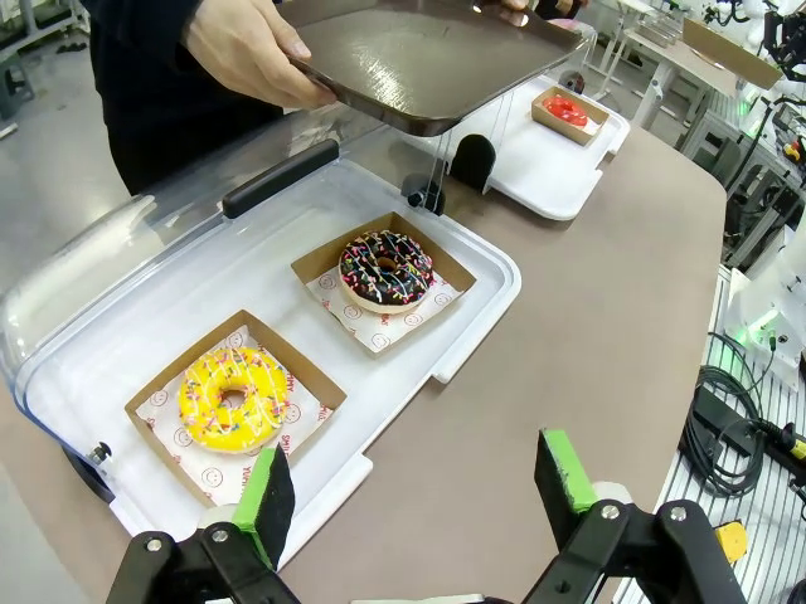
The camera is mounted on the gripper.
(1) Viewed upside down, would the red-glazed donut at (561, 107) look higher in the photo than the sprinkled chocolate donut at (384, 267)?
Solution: No.
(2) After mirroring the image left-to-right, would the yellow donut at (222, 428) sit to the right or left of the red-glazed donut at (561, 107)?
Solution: Right.
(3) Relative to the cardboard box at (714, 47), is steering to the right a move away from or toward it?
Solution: Toward.
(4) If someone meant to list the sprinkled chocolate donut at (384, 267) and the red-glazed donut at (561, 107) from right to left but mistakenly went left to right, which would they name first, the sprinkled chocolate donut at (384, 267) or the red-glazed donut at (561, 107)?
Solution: The sprinkled chocolate donut.
